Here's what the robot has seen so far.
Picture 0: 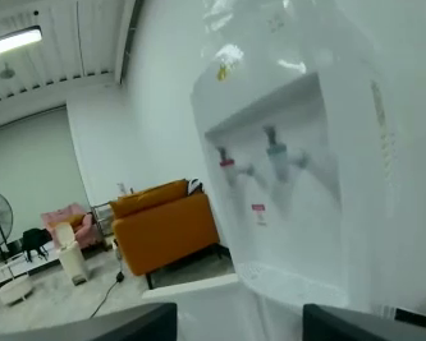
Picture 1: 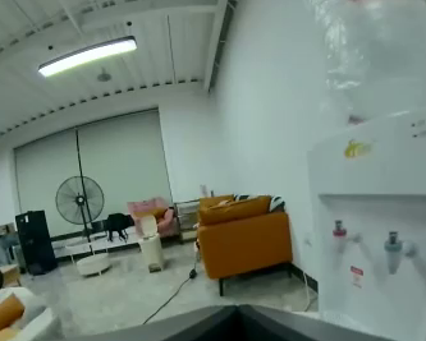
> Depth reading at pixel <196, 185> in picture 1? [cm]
353 centimeters from the camera.
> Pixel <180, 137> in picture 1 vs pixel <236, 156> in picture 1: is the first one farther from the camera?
Yes.
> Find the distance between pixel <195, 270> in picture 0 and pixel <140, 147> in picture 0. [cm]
Estimated: 243 centimeters.
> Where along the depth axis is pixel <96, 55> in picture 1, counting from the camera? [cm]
201 centimeters.
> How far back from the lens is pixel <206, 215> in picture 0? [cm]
Roughly 142 centimeters from the viewpoint.
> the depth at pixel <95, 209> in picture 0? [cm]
Somewhere near 284 centimeters.
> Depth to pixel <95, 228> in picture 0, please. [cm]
I'd estimate 266 centimeters.
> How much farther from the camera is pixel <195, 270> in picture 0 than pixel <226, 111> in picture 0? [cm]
104 centimeters, approximately.
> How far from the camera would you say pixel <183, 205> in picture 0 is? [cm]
Around 135 centimeters.
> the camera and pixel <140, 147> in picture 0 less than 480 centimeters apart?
Yes.
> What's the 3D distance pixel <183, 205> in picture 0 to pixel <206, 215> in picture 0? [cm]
Roughly 20 centimeters.
